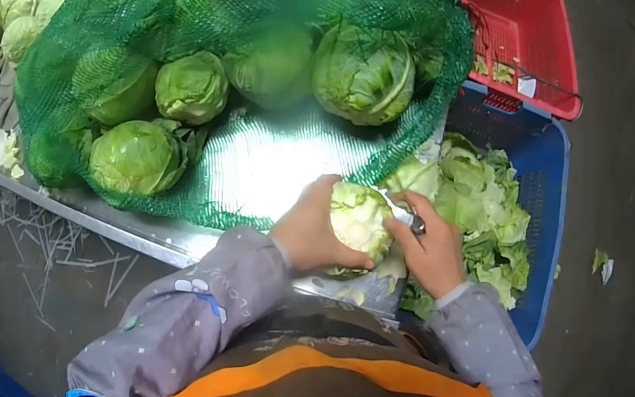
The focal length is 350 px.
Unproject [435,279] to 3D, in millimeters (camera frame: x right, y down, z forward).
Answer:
(129, 87, 354)

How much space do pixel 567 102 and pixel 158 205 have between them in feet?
3.43

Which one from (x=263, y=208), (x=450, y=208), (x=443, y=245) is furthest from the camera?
(x=450, y=208)

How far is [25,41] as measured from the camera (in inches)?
18.05

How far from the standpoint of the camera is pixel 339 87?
40.7cm

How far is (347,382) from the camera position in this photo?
0.633 ft

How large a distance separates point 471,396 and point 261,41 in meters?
0.42

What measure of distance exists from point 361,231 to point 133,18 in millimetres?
382

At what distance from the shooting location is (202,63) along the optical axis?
41.9 cm

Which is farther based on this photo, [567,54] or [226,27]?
[567,54]

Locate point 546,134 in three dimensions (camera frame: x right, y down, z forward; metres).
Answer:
(0.626, -0.179, 0.778)

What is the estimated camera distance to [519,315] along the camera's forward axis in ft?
2.38

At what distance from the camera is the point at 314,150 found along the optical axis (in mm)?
506

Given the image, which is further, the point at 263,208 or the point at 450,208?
the point at 450,208

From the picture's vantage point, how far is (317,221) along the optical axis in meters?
0.36

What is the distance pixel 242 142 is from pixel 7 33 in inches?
23.37

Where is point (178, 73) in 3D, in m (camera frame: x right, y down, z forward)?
(-0.180, -0.167, 0.407)

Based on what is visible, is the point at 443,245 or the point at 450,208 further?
the point at 450,208

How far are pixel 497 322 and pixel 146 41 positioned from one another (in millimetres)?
540

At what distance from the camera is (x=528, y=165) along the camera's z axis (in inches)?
34.68

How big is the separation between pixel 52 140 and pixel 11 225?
151.4 centimetres

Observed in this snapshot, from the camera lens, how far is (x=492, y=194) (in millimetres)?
884

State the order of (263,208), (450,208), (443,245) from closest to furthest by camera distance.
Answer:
(443,245)
(263,208)
(450,208)
